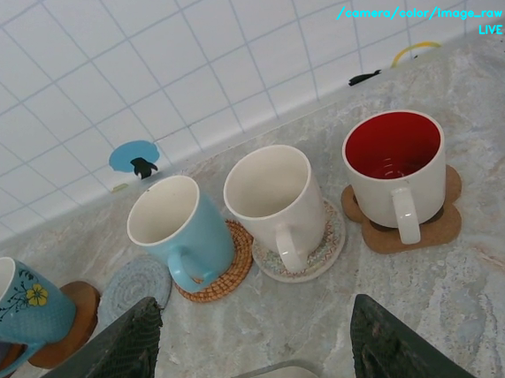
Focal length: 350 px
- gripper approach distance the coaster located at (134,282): 11 inches.
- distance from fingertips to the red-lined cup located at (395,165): 12 inches.
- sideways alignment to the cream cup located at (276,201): 1 inch right.
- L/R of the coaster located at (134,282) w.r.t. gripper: Left.
